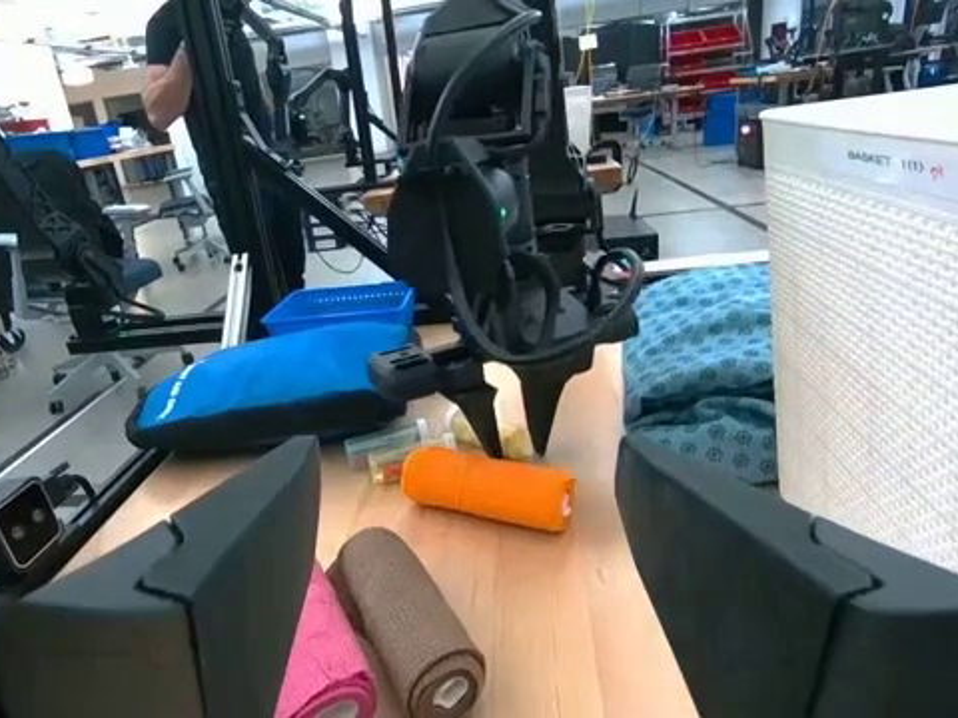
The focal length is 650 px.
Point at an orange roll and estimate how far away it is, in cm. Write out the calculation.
Pixel: (513, 491)
Edge pixels: (402, 472), (568, 502)
Apparent size = √((568 − 402)² + (502 − 472)²) = 169 px
Actual size ≈ 10.7 cm
Distance = focal length × actual size / apparent size = 650 × 10.7 / 169 = 41.2 cm
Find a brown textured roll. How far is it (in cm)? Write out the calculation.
Pixel: (400, 611)
Edge pixels: (374, 648), (446, 600)
Apparent size = √((446 − 374)² + (648 − 600)²) = 87 px
Actual size ≈ 3.8 cm
Distance = focal length × actual size / apparent size = 650 × 3.8 / 87 = 28.4 cm
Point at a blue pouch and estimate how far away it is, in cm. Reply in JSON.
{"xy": [280, 387], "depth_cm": 50.7}
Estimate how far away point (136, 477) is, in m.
0.517
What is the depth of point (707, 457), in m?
0.402
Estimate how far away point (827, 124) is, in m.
0.247
